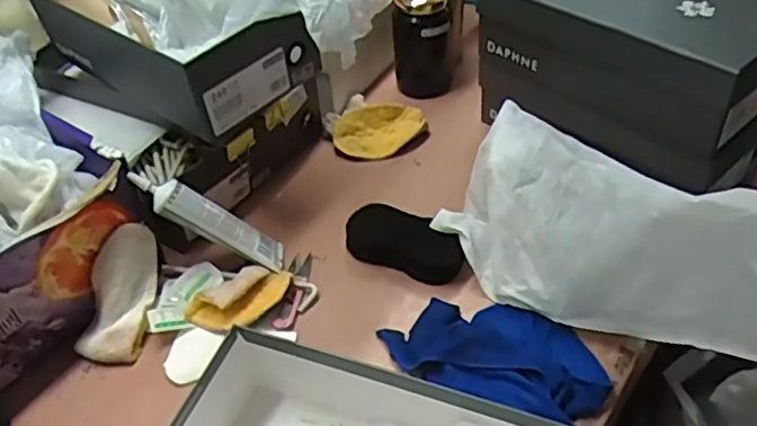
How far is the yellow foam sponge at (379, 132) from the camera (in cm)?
85.4
